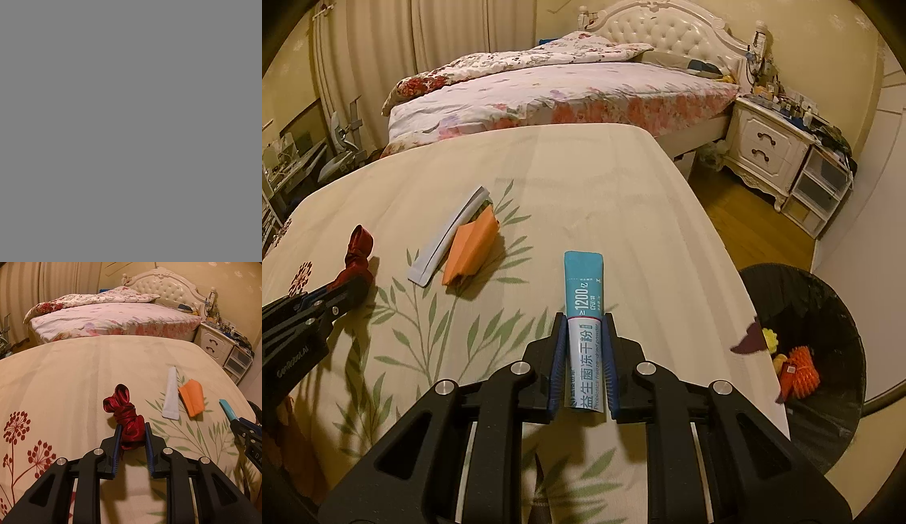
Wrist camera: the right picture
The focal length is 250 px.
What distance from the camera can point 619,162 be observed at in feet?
0.762

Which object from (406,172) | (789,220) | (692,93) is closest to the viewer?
(406,172)

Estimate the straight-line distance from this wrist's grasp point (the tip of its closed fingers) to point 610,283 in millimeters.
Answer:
30

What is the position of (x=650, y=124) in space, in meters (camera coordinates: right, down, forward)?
(0.225, -0.465, 0.738)

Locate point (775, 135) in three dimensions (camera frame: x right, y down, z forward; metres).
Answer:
(1.075, -0.702, 0.958)

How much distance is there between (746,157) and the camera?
119.0cm

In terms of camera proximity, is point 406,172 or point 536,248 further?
point 406,172

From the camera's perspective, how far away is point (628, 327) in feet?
0.415

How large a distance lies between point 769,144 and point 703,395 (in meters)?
1.570

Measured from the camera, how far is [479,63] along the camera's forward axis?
1.123m

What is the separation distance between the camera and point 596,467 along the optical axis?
3.20 inches

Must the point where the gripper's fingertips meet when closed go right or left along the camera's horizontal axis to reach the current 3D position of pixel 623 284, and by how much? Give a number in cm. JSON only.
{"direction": "right", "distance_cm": 2.1}

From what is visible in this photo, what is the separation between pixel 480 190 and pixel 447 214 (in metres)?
0.038

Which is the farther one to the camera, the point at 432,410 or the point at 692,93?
the point at 692,93

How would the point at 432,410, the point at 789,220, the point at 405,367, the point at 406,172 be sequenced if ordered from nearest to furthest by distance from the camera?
1. the point at 432,410
2. the point at 405,367
3. the point at 406,172
4. the point at 789,220

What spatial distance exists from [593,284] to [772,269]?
25.5 cm

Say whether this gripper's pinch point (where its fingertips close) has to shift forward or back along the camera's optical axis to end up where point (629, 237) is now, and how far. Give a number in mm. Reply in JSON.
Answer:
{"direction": "forward", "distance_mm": 38}

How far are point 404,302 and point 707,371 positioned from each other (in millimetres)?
189

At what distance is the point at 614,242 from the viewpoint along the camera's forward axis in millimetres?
164

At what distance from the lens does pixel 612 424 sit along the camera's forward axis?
0.095 metres

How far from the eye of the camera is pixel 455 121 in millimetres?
390

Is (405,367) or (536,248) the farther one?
(536,248)

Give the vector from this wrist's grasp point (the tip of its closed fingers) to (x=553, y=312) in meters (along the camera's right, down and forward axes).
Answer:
(-0.018, -0.008, 0.003)

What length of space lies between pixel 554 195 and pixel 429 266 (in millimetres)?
113

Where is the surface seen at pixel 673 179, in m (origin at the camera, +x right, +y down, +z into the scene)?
(0.083, -0.077, 0.217)

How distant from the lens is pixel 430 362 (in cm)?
10.9

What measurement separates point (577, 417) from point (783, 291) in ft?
0.962
